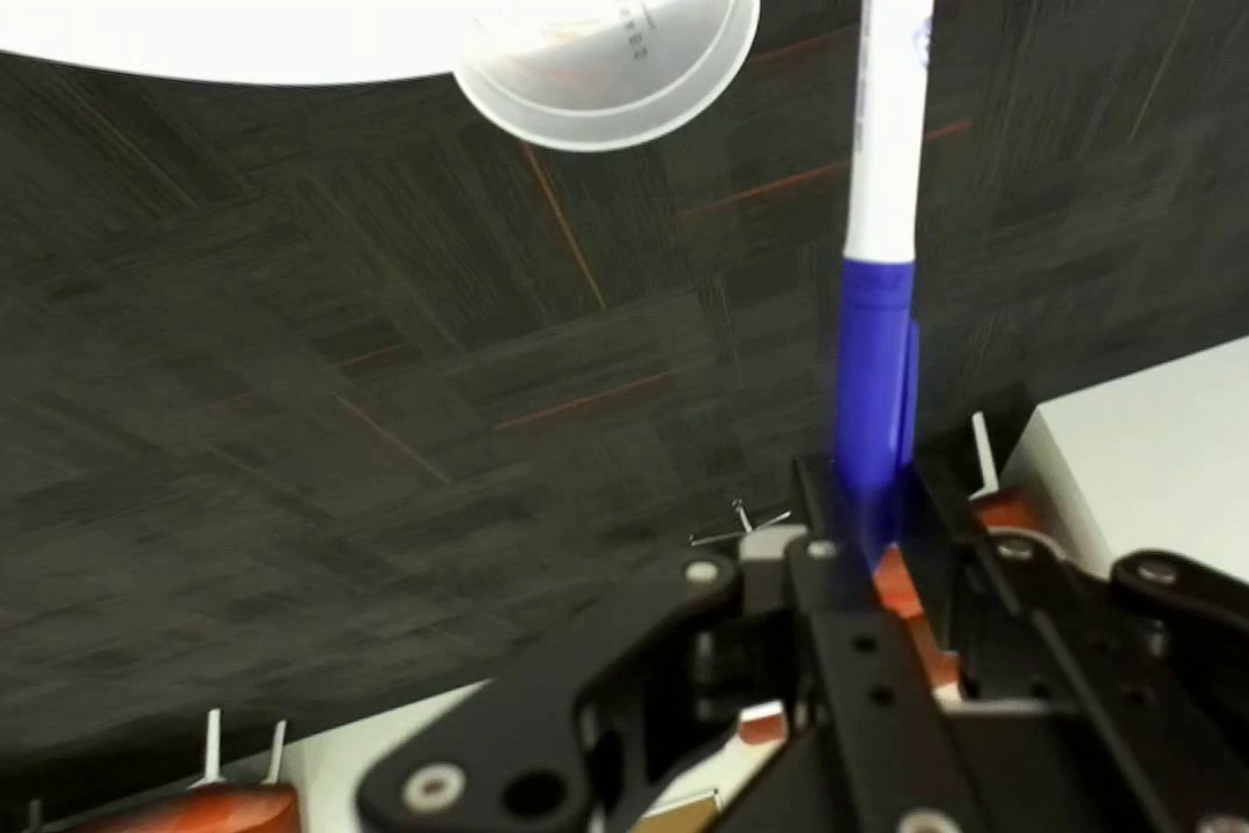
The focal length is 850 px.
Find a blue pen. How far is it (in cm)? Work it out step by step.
Location: (877, 327)
Opposite edges: (841, 277), (913, 281)
Apparent size = sqrt((913 - 841)^2 + (281 - 277)^2) = 72 px
True size ≈ 1.2 cm
Depth = focal length * true size / apparent size = 850 * 1.2 / 72 = 14.2 cm
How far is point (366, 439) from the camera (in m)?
2.161
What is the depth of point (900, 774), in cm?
7.5
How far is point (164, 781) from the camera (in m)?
5.044
